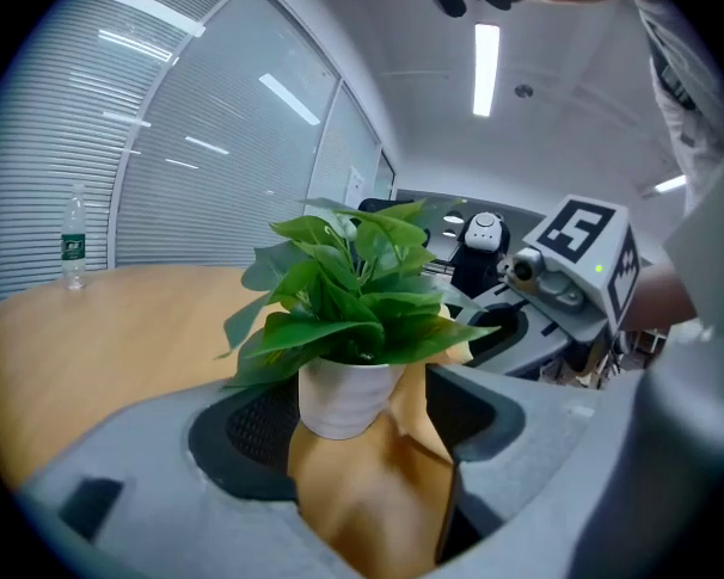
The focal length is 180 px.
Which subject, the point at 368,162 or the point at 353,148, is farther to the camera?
the point at 368,162

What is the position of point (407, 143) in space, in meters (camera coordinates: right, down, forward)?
(0.871, -2.788, 2.790)

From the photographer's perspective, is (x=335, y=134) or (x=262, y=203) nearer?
(x=262, y=203)

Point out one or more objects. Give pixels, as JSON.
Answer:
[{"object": "white flower pot", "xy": [338, 396]}]

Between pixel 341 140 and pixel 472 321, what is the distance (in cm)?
190.2

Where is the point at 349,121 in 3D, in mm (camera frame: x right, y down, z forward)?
(-136, -1672, 1377)

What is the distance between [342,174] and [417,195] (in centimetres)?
210.2

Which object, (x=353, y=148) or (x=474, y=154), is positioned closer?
(x=353, y=148)

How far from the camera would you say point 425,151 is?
8.908 ft

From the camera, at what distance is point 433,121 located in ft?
7.662

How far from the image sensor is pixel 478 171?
2.442m

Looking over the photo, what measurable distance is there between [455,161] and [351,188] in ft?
7.478

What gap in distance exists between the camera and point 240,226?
879 millimetres

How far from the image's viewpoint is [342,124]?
1.313 m

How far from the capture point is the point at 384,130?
2.037 metres

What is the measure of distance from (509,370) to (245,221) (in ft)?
3.921

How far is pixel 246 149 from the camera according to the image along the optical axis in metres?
0.731

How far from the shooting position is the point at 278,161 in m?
0.943
